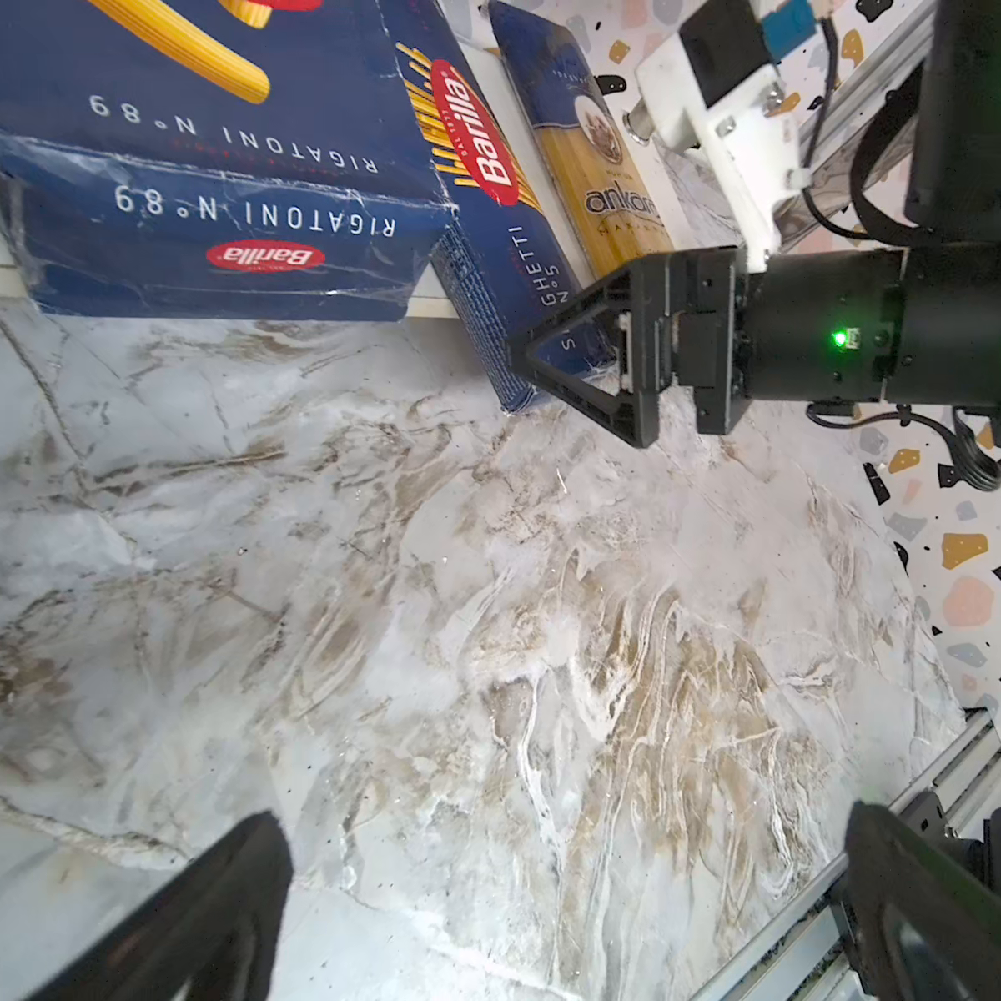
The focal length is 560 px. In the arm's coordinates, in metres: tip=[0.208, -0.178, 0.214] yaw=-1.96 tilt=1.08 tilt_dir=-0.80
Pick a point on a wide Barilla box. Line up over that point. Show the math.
Wide Barilla box: pixel (210, 158)
Where the gripper would land: (293, 832)
Offset right in the picture ≈ -0.091 m
Offset up in the picture ≈ 0.177 m
Picture right, in the arm's axes = (cos(yaw), sin(yaw)) = (cos(-1.96), sin(-1.96)) = (-0.379, -0.925)
Picture up, in the arm's axes = (-sin(yaw), cos(yaw)) = (0.925, -0.379)
Move = offset right × picture right + offset up × picture up = -0.091 × (-0.379, -0.925) + 0.177 × (0.925, -0.379) = (0.198, 0.017) m
Goal = tip + move = (0.208, -0.178) + (0.198, 0.017) = (0.406, -0.161) m
Length of the move = √(0.198² + 0.017²) = 0.199 m
Lined up already (within 0.02 m)? 0.199 ≥ 0.02, so no
